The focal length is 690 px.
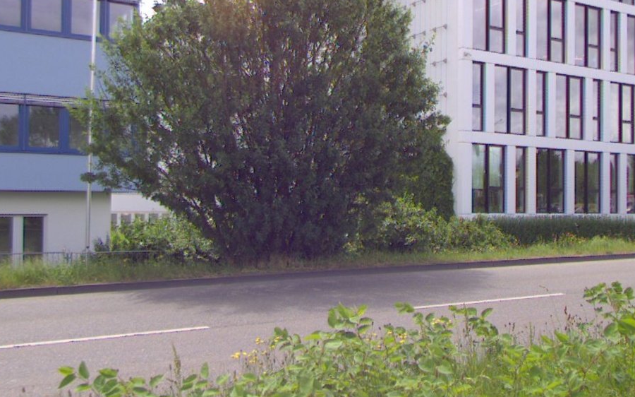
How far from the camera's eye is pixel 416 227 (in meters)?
22.2

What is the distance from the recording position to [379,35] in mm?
14022

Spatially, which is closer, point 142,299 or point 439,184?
point 142,299

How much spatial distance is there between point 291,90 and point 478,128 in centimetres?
1972

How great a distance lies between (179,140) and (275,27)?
2.52m

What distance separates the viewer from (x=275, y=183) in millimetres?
13252

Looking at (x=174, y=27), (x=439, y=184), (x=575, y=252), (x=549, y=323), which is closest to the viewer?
(x=549, y=323)

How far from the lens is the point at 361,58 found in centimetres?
1330

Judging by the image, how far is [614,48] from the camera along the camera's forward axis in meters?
36.3

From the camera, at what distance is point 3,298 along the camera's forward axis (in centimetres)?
935

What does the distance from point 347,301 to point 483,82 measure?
2389 centimetres

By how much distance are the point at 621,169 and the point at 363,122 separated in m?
27.2

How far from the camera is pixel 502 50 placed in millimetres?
31974

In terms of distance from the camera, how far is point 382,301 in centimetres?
949

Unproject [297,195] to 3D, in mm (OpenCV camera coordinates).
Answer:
(-391, -59, 13144)

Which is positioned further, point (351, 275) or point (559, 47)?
point (559, 47)

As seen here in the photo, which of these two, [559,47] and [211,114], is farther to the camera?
[559,47]

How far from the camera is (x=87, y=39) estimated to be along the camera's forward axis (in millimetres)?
22724

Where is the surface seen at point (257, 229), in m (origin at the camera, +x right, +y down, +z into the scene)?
(-1.12, 0.54, 12.75)

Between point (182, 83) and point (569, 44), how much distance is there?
1093 inches

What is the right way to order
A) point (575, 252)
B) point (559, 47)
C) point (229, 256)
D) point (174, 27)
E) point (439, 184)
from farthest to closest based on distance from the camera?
1. point (559, 47)
2. point (439, 184)
3. point (575, 252)
4. point (229, 256)
5. point (174, 27)

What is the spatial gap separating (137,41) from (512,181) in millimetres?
23876

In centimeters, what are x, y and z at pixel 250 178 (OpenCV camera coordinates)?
(-131, -37, 1339)
